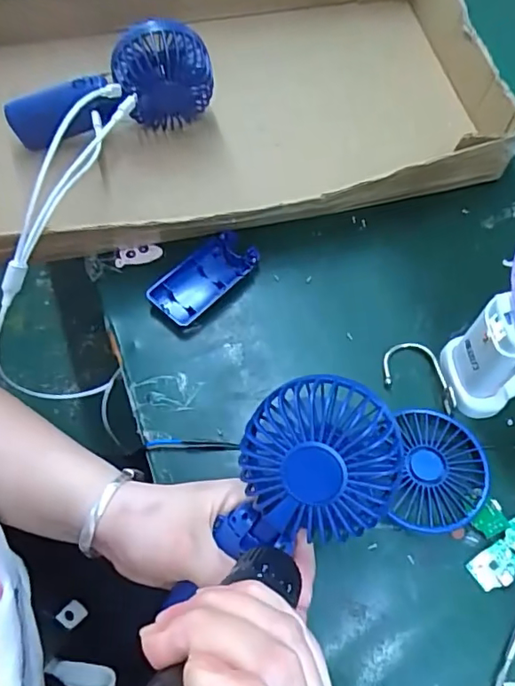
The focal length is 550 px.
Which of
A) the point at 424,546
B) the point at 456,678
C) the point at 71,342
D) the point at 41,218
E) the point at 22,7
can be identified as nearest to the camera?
the point at 456,678

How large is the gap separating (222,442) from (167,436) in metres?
0.041

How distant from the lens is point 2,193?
1.624ft

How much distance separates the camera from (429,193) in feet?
1.652

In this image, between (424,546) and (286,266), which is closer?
(424,546)

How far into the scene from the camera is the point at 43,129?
1.619ft

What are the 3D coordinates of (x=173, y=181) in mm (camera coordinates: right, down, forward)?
(-79, -151, 519)

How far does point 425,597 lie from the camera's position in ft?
1.158

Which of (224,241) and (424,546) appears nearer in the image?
(424,546)

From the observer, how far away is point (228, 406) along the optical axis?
40.9cm

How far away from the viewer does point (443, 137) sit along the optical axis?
0.494m

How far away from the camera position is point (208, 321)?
17.60 inches

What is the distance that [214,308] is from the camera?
0.451 meters

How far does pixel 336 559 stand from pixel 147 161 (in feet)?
1.271

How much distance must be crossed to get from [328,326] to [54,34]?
0.417m

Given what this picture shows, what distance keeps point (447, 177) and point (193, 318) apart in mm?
256

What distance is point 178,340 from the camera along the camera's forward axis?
0.439m

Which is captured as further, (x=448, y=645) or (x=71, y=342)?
(x=71, y=342)

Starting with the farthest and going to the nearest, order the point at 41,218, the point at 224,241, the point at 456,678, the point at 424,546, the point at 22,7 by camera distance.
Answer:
the point at 22,7
the point at 224,241
the point at 41,218
the point at 424,546
the point at 456,678

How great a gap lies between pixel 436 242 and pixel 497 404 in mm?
150

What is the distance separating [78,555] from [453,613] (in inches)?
10.88

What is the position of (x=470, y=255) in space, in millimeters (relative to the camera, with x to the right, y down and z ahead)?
(180, -74, 466)

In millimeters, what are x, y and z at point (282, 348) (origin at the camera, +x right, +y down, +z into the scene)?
(20, 4, 435)
